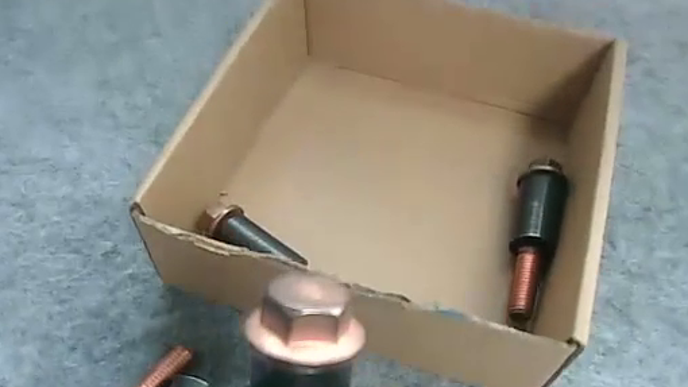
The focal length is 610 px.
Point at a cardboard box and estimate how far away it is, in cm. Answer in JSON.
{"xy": [373, 117], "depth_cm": 29.6}
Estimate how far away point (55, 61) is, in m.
0.318
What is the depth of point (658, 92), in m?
0.314
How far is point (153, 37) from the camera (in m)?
0.331
